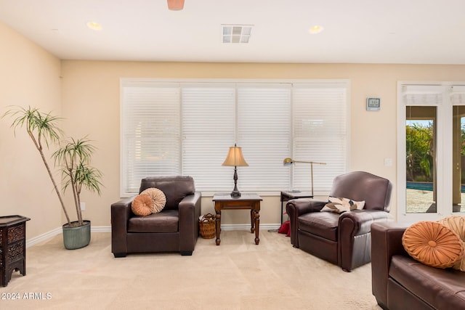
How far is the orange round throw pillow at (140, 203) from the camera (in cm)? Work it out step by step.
Edges: (130, 205), (153, 205)
Real size: about 28.2 cm
Apparent size = 153 - 130 = 23 px
Focal length: about 250 px
Distance from the camera = focal length * real size / apparent size = 250 * 28.2 / 23 = 306.5 cm
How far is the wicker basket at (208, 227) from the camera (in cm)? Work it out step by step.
Edges: (207, 213), (207, 239)
Real size: about 35.9 cm
Apparent size = 239 - 213 = 26 px
Distance from the camera = focal length * real size / apparent size = 250 * 35.9 / 26 = 345.2 cm
